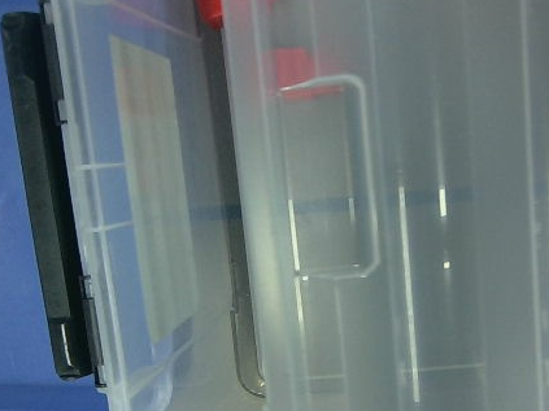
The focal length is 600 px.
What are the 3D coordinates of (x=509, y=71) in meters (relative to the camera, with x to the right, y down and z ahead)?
(0.160, -0.091, 0.409)

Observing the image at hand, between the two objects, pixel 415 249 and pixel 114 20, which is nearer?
pixel 114 20

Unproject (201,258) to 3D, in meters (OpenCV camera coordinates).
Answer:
(-0.047, 0.034, 0.389)

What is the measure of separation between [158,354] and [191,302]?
55 millimetres

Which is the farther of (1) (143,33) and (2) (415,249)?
(2) (415,249)

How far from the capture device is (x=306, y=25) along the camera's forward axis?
41.9 centimetres

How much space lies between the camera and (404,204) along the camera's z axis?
424 mm

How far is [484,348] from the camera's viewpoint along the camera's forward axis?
0.427 m

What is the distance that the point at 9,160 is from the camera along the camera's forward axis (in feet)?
1.485

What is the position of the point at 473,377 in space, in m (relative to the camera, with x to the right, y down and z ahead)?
(0.146, 0.127, 0.430)

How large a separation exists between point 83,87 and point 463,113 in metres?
0.259

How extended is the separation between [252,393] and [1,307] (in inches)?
7.91

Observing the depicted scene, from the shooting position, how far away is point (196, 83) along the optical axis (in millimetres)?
409

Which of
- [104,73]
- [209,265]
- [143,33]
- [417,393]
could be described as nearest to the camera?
[104,73]

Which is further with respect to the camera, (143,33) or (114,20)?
(143,33)

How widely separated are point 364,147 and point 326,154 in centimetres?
2.7

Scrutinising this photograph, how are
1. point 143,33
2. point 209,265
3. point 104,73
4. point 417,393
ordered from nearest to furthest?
point 104,73 → point 143,33 → point 209,265 → point 417,393

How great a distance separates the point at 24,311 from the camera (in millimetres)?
461

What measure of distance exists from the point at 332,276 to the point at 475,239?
0.105 m

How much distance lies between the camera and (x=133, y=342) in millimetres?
289

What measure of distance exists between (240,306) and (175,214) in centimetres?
12.1

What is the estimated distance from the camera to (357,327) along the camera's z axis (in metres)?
0.435

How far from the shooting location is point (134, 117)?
12.17 inches
